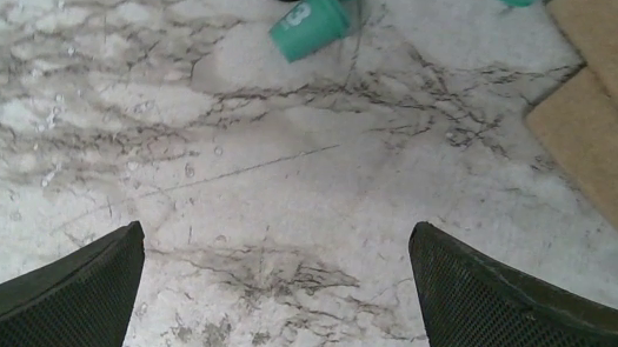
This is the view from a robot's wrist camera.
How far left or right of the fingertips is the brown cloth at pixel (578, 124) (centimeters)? Around 18.8 centimeters to the right.
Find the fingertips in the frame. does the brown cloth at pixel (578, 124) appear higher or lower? In the frame, the brown cloth at pixel (578, 124) appears higher than the fingertips.
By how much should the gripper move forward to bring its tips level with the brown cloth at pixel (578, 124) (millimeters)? Roughly 129 millimeters ahead of the tips.
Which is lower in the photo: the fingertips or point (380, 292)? Point (380, 292) is lower in the photo.
